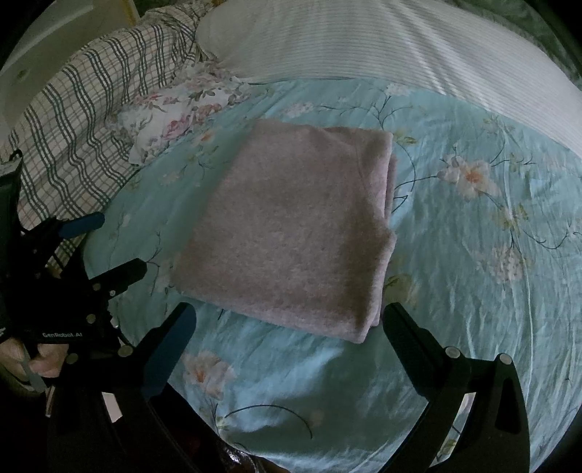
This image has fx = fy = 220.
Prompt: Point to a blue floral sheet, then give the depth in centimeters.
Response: (473, 273), 15.7 cm

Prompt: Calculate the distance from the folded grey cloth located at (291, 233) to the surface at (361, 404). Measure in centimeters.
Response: around 16.4 cm

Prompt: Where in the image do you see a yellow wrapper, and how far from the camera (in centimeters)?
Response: no yellow wrapper in view

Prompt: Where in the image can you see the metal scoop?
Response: metal scoop not visible

